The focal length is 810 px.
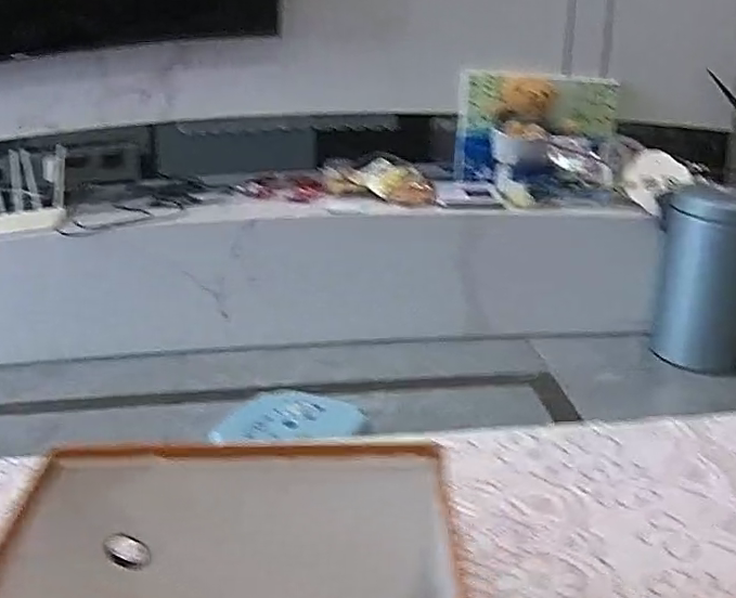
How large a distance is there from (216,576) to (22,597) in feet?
0.41

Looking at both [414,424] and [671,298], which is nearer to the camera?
[414,424]

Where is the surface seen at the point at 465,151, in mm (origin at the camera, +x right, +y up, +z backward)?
(231, 367, -1969)

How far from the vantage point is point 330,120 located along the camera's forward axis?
1.99m

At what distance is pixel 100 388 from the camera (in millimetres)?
1680

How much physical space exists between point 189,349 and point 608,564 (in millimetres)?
1452

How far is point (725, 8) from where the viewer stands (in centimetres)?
190.8

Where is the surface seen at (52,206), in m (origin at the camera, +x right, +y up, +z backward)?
(-0.763, 0.243, -1.854)

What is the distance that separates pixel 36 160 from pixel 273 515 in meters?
1.68

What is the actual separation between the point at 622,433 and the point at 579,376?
1071 millimetres

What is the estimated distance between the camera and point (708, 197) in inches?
65.18

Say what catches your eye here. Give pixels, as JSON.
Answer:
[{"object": "box", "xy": [448, 582]}]

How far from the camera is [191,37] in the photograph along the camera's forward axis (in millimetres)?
1742

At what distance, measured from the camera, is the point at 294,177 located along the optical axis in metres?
2.03

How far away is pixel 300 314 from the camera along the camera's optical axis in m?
1.82

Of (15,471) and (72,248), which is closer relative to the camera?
(15,471)

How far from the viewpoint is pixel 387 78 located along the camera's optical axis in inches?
75.45

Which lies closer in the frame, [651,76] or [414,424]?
[414,424]
